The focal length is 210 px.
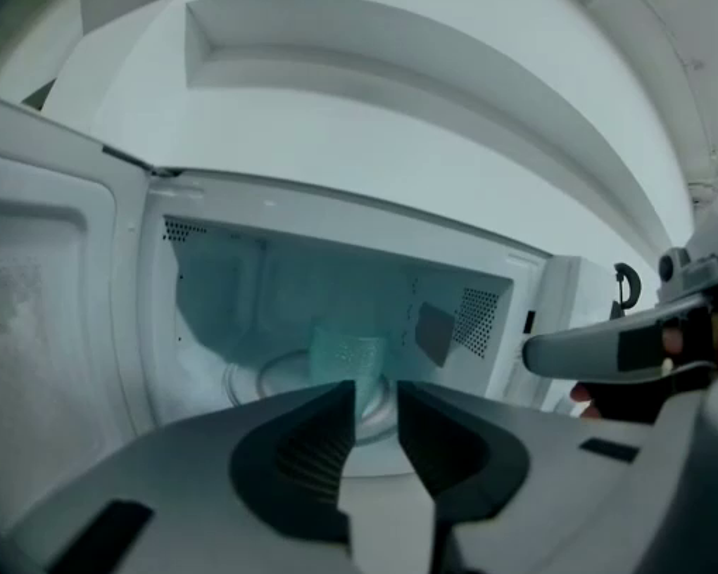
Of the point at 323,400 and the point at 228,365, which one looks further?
the point at 228,365

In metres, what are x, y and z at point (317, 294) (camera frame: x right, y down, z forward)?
(-0.077, 0.015, 0.395)

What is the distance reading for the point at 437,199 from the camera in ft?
1.357

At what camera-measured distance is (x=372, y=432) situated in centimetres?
18.4

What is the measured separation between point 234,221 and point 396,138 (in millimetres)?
410

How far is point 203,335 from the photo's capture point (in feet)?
0.750

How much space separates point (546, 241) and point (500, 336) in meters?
0.535

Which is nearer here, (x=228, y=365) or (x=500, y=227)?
(x=228, y=365)

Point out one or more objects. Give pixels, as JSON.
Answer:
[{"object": "pale green see-through cup", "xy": [345, 359]}]

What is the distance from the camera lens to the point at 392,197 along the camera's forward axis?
0.403m

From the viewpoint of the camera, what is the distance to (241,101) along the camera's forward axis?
1.120 ft

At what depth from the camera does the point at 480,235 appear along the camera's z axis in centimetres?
14.1

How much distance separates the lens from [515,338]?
160mm

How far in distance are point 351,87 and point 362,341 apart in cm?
51.8

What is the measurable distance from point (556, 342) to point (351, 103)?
0.525m

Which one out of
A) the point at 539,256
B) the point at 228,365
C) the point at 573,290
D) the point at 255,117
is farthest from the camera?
the point at 255,117

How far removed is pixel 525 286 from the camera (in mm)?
154

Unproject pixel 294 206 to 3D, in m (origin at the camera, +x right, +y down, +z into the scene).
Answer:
(-0.041, -0.050, 0.127)
